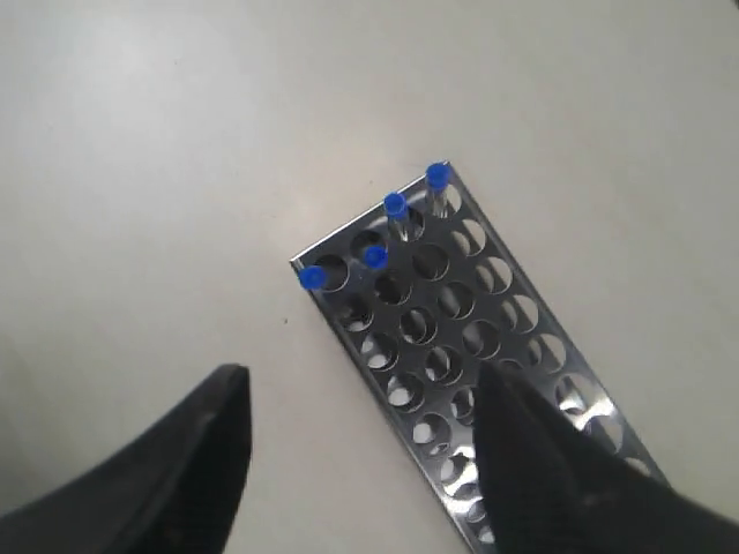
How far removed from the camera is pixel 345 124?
0.414 m

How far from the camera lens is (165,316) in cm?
38.9

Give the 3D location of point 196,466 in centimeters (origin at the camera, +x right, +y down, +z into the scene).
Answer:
(-2.5, 3.1, 8.4)

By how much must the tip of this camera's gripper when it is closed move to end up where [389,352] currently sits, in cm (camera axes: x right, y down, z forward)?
(1.2, 2.3, 19.5)

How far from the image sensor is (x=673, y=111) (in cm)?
42.6

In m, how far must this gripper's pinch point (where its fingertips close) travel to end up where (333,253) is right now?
0.198

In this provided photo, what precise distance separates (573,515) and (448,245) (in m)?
0.251

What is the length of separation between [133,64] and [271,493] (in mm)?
315

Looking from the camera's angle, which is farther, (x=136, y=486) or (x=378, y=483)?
(x=378, y=483)

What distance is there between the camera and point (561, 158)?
419 mm

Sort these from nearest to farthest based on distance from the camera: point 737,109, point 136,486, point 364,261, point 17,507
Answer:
point 136,486 < point 364,261 < point 17,507 < point 737,109

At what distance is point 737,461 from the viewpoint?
1.289 ft

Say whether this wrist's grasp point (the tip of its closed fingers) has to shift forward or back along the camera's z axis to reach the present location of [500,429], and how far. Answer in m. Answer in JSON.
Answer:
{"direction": "back", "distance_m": 0.019}

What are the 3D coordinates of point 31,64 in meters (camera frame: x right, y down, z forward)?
(-0.240, -0.135, 0.411)

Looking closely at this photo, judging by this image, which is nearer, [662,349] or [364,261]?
[364,261]

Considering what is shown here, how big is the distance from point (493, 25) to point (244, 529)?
0.394m

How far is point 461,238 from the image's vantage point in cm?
32.3

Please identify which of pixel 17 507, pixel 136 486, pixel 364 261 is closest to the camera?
pixel 136 486

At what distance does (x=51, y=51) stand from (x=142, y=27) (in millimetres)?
67

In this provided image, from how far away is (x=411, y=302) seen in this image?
1.030ft

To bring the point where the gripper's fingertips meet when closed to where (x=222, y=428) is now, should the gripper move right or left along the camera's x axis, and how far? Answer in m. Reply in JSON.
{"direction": "left", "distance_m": 0.024}

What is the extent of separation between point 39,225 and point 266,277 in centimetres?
15.9

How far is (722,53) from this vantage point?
43.1 centimetres

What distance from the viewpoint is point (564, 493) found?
0.074 meters

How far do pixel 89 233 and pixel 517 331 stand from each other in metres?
0.292

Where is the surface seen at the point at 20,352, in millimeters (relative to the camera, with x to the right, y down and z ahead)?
(-232, 66, 384)

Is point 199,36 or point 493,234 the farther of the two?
point 199,36
